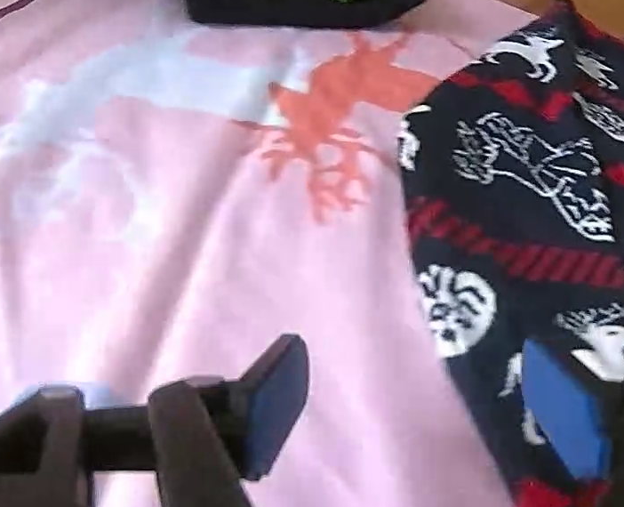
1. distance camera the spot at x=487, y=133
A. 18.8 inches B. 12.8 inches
B.
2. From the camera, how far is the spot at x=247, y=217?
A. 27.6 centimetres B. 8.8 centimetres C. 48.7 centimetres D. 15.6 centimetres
A.
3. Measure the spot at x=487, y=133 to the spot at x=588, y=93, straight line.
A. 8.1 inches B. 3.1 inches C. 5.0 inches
C.
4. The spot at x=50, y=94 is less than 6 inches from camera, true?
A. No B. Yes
A.
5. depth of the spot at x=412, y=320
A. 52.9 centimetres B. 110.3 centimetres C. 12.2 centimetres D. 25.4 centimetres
D.
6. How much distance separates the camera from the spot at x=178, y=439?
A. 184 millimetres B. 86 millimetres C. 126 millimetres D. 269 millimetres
B.
